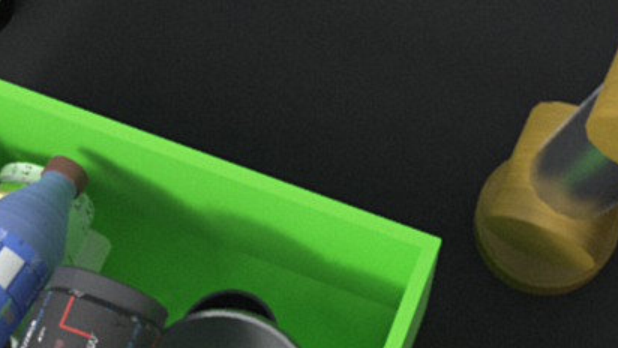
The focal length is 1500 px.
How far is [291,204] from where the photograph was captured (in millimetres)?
951

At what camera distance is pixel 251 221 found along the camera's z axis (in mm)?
1039

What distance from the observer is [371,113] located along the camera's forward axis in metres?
1.187

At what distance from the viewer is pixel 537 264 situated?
3.649ft

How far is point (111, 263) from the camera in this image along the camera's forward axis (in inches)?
45.49

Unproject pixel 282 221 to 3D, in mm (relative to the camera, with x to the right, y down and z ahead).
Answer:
(-18, 32, 1003)

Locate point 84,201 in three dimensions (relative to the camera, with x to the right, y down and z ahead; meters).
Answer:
(-0.161, 0.020, 1.069)

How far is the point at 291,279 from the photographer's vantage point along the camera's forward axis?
45.18 inches

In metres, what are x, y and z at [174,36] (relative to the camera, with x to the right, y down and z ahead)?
(-0.108, -0.110, 1.210)

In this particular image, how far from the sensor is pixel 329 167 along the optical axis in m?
1.175

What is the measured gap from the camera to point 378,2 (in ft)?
3.980

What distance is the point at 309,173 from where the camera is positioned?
1174 mm
